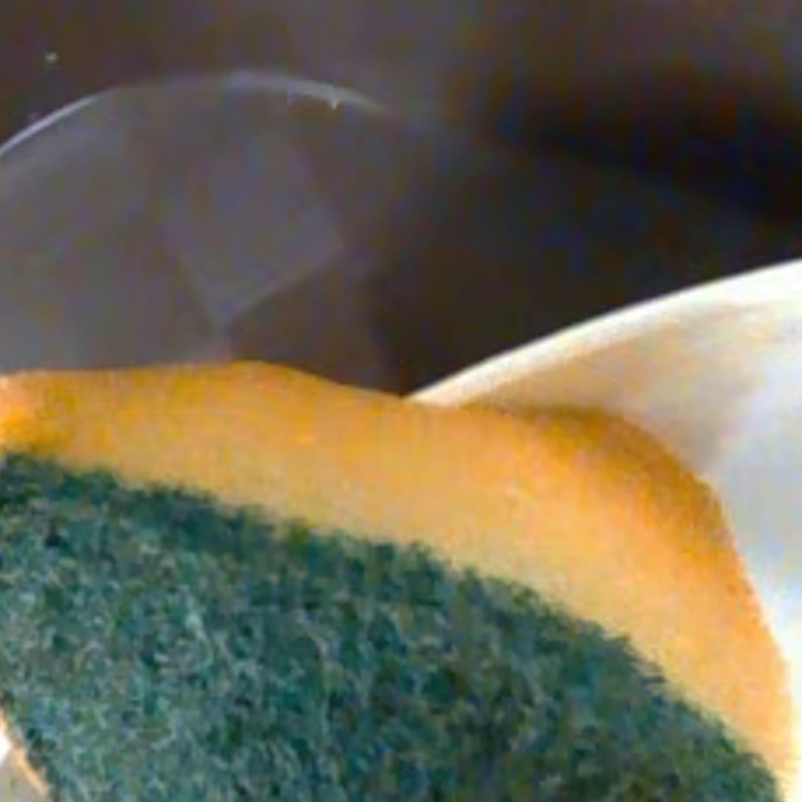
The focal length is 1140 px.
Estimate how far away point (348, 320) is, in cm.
9.3
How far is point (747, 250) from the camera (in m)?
0.084
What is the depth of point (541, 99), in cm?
8.5
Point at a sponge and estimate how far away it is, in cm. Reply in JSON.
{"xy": [383, 663], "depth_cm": 6.2}
